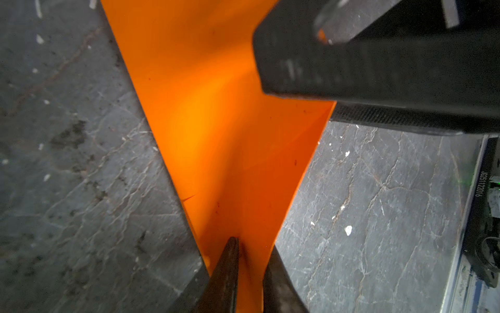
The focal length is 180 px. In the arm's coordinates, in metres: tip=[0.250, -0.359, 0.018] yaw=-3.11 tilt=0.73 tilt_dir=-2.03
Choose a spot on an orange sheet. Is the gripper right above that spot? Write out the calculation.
Orange sheet: pixel (185, 85)
Spot straight below the gripper: (248, 249)
Offset right in the image: about -0.037 m
Offset up in the image: about 0.079 m
Image right, in the arm's axes = (cos(yaw), sin(yaw)) = (cos(-3.11), sin(-3.11)) = (-1.000, -0.032)
Image up, in the arm's axes = (-sin(yaw), cos(yaw)) = (0.032, -1.000)
Move = offset right * image right + offset up * image up = -0.037 * (-1.000, -0.032) + 0.079 * (0.032, -1.000) = (0.040, -0.078) m
Target = tip + move = (0.250, -0.359) + (0.040, -0.078) = (0.290, -0.437) m
Length of the move = sqrt(0.040^2 + (-0.078)^2) = 0.088 m
Lined up (within 0.02 m)? 0.088 >= 0.02, so no
